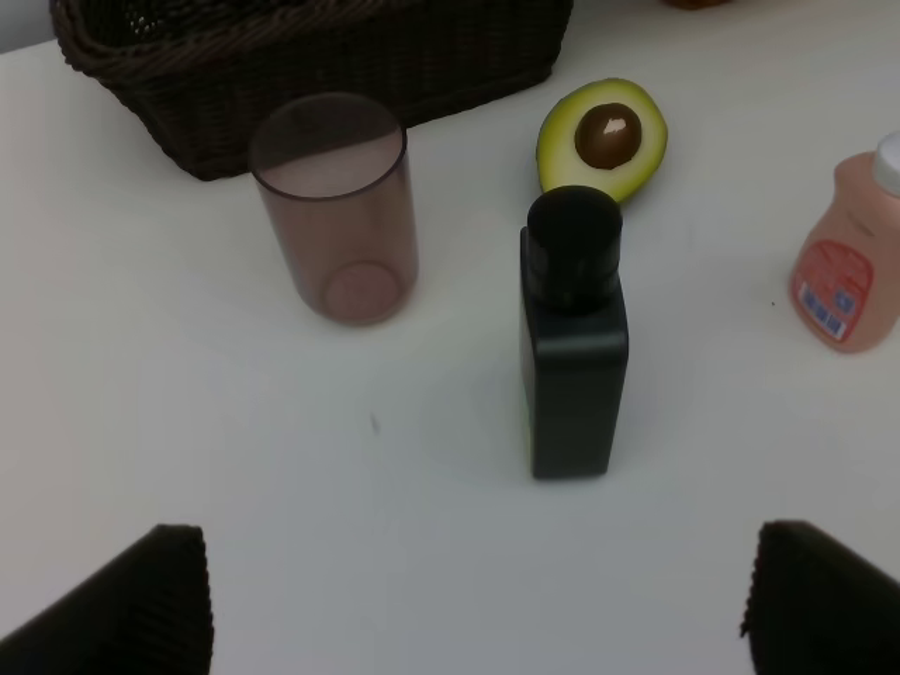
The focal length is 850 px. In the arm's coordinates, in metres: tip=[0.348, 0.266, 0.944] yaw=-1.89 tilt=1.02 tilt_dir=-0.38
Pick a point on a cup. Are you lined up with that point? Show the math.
Cup: pixel (335, 210)
Going straight down, the gripper lands: below the picture
Error right in the picture ≈ -0.039 m
Error up in the picture ≈ 0.197 m
Picture right, in the arm's axes = (cos(yaw), sin(yaw)) = (cos(-1.89), sin(-1.89)) = (-0.314, -0.949)
Picture up, in the arm's axes = (-sin(yaw), cos(yaw)) = (0.949, -0.314)
Move = error right * picture right + error up * picture up = -0.039 * (-0.314, -0.949) + 0.197 * (0.949, -0.314) = (0.199, -0.025) m
New position = tip + move = (0.348, 0.266) + (0.199, -0.025) = (0.547, 0.241) m
Length of the move = sqrt(0.199^2 + (-0.025)^2) = 0.201 m
Lined up (within 0.02 m)? 0.201 >= 0.02, so no
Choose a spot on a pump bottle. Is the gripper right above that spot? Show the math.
Pump bottle: pixel (573, 339)
Going straight down, the gripper lands: below the picture
Error right in the picture ≈ 0.048 m
Error up in the picture ≈ 0.122 m
Picture right, in the arm's axes = (cos(yaw), sin(yaw)) = (cos(-1.89), sin(-1.89)) = (-0.314, -0.949)
Picture up, in the arm's axes = (-sin(yaw), cos(yaw)) = (0.949, -0.314)
Move = error right * picture right + error up * picture up = 0.048 * (-0.314, -0.949) + 0.122 * (0.949, -0.314) = (0.101, -0.084) m
New position = tip + move = (0.348, 0.266) + (0.101, -0.084) = (0.449, 0.182) m
Length of the move = sqrt(0.101^2 + (-0.084)^2) = 0.131 m
Lined up (within 0.02 m)? 0.131 >= 0.02, so no
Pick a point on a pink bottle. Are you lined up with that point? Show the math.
Pink bottle: pixel (851, 259)
Going straight down, the gripper lands: below the picture
Error right in the picture ≈ 0.185 m
Error up in the picture ≈ 0.197 m
Picture right, in the arm's axes = (cos(yaw), sin(yaw)) = (cos(-1.89), sin(-1.89)) = (-0.314, -0.949)
Picture up, in the arm's axes = (-sin(yaw), cos(yaw)) = (0.949, -0.314)
Move = error right * picture right + error up * picture up = 0.185 * (-0.314, -0.949) + 0.197 * (0.949, -0.314) = (0.129, -0.237) m
New position = tip + move = (0.348, 0.266) + (0.129, -0.237) = (0.477, 0.029) m
Length of the move = sqrt(0.129^2 + (-0.237)^2) = 0.270 m
Lined up (within 0.02 m)? 0.270 >= 0.02, so no
